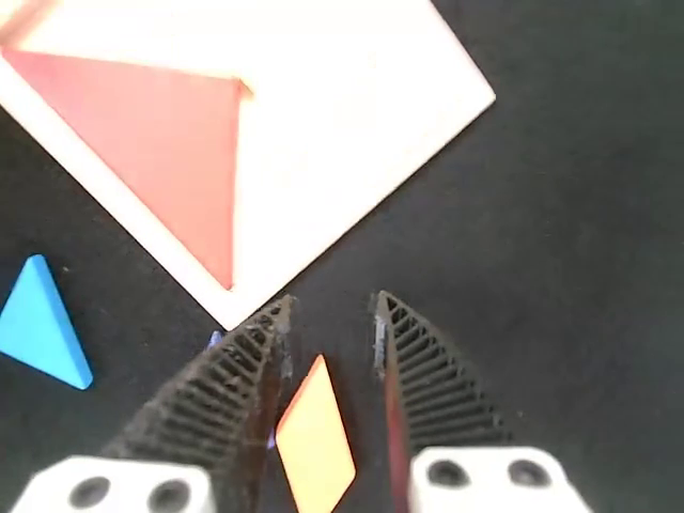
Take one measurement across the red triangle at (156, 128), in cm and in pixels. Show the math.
Actual span: about 4.4 cm
Opposite edges: (113, 171), (210, 78)
Span in the image = sqrt((210 - 113)^2 + (171 - 78)^2) = 134 px
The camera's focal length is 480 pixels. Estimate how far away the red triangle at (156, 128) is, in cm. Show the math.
Distance = focal length * actual span / span in the image = 480 * 4.4 / 134 = 15.8 cm
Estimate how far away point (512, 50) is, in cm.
16.7
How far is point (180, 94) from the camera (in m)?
0.16
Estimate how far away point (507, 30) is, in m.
0.17
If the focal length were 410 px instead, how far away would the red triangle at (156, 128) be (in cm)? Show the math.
Distance = focal length * actual span / span in the image = 410 * 4.4 / 134 = 13.5 cm
